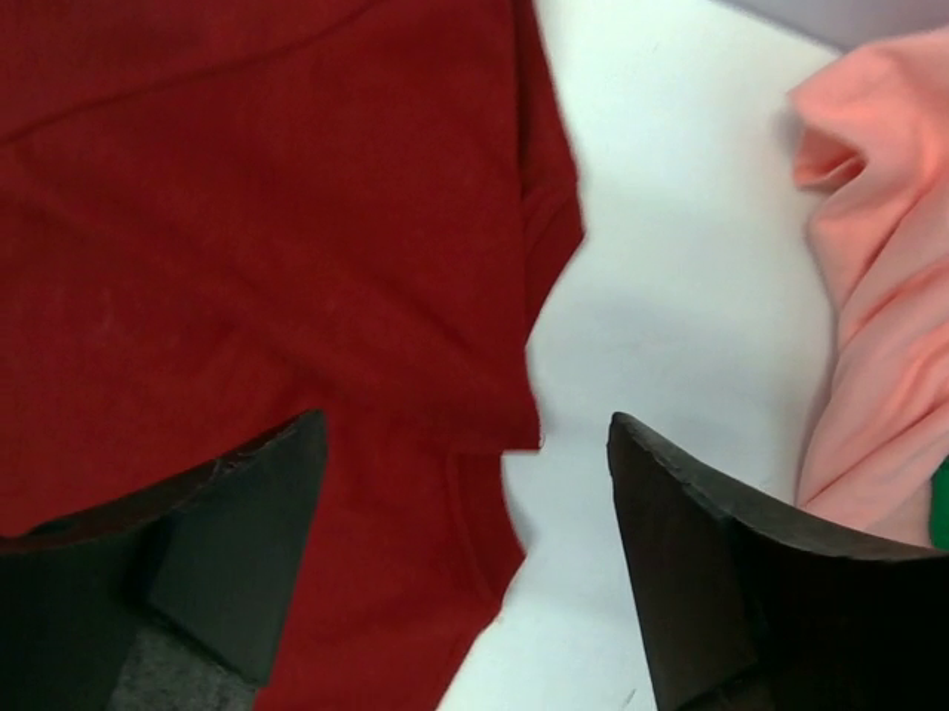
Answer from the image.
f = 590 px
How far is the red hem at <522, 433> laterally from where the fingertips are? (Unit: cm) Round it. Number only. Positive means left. -2
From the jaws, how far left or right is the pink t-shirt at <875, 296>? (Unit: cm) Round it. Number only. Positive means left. -16
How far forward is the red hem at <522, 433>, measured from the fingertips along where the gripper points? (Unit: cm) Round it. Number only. 4
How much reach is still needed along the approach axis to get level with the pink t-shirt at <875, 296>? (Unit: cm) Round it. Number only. 8
